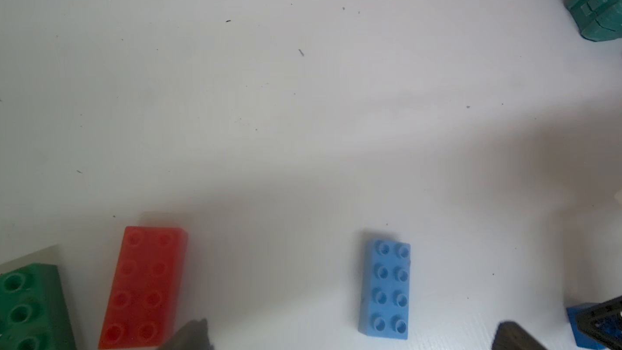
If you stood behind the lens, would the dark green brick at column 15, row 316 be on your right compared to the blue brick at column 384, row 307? No
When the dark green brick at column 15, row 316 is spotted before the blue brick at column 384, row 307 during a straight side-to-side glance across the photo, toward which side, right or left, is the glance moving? Right
